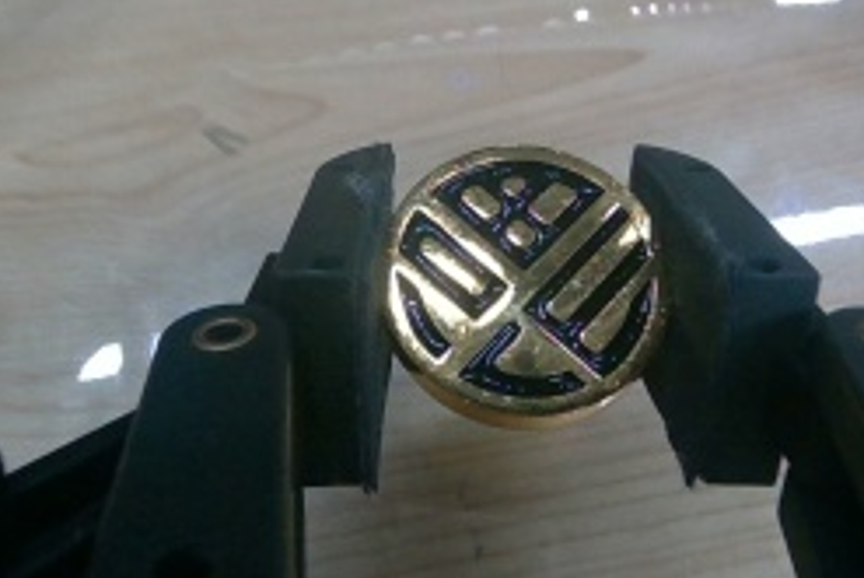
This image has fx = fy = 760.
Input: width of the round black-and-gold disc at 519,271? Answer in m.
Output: 0.031m
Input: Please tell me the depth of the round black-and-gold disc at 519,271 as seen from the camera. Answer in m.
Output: 0.090m
